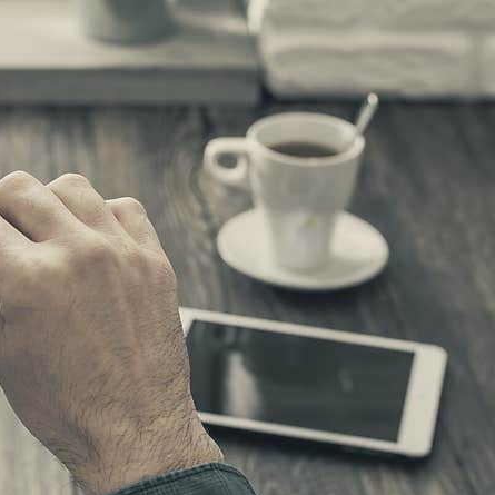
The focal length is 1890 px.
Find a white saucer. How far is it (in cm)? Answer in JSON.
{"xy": [334, 275], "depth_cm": 122.3}
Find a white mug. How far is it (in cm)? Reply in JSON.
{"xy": [294, 180], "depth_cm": 118.9}
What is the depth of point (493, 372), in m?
1.144
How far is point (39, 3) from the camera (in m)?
1.566
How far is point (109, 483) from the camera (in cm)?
87.2
